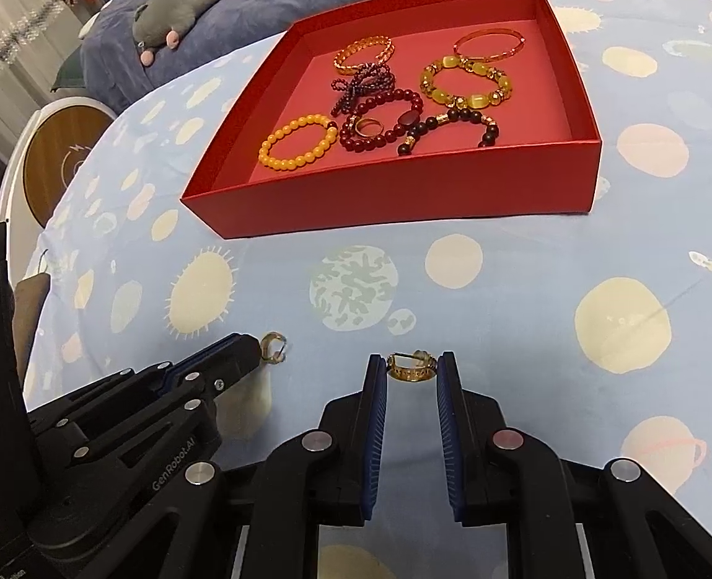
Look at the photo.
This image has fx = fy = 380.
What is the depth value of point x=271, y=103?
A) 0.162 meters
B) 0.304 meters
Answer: B)
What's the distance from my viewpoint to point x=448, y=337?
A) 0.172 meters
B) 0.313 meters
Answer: A)
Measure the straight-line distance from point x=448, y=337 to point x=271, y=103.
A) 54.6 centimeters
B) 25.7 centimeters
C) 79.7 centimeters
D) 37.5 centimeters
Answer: B)
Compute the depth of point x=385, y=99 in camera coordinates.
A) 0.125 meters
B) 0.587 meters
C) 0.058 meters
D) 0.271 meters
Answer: D)
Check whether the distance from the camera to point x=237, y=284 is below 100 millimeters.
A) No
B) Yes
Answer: A)
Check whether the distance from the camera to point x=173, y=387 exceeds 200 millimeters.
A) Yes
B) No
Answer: B)
